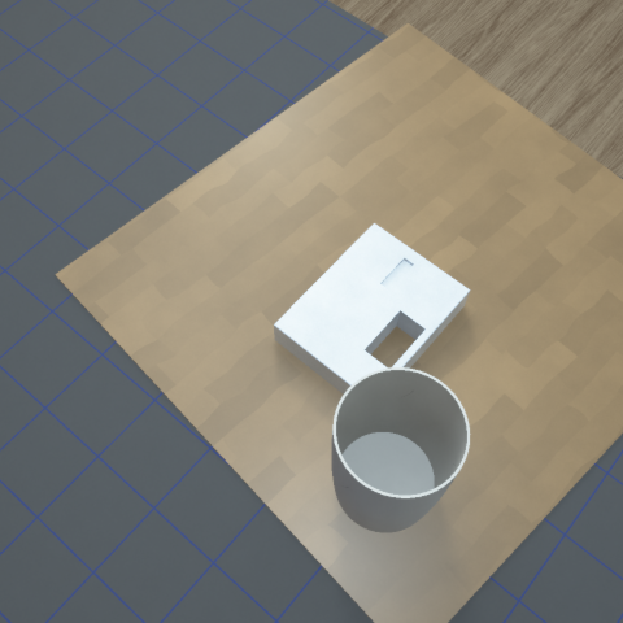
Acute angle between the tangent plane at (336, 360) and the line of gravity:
90 degrees
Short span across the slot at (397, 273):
0.008 metres
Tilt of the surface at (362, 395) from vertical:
1 degree
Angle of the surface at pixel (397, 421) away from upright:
4 degrees
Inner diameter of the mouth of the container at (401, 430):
0.068 metres
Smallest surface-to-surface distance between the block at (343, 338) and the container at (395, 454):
0.012 metres
